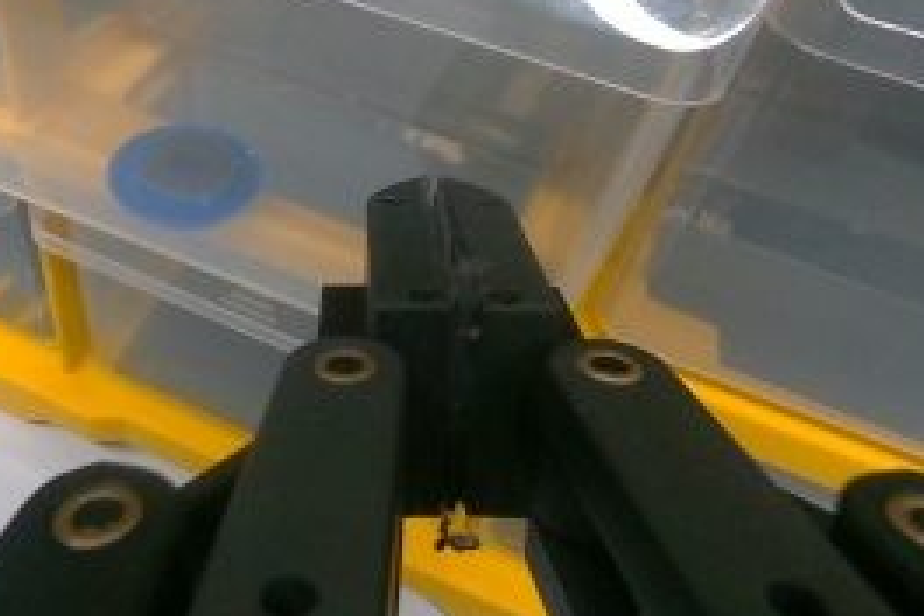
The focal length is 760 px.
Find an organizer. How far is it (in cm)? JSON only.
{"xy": [859, 274], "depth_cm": 11.7}
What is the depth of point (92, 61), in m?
0.15
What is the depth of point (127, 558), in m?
0.05
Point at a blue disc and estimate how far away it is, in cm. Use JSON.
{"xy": [183, 169], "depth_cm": 15.6}
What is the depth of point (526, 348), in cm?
8.1
